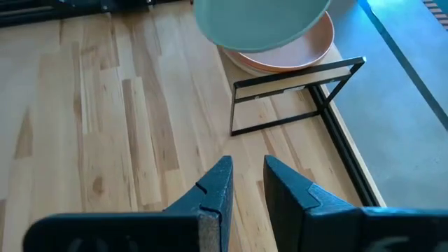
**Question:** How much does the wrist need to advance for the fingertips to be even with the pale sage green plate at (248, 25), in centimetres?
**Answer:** Approximately 23.5 cm.

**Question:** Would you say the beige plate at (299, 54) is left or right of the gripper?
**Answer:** The answer is right.

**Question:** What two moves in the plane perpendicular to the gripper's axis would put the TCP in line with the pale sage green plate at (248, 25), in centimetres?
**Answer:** The gripper should go 1.5 cm right and 7.6 cm up.

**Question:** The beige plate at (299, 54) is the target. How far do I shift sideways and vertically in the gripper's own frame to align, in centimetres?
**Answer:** Aligning the claw with the beige plate at (299, 54) in the end effector's frame takes 10.5 cm right and 3.5 cm up.

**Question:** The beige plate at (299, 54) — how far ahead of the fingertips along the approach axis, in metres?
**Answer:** 0.296 m more.

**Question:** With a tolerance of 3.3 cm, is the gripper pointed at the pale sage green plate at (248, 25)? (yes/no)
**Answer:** No

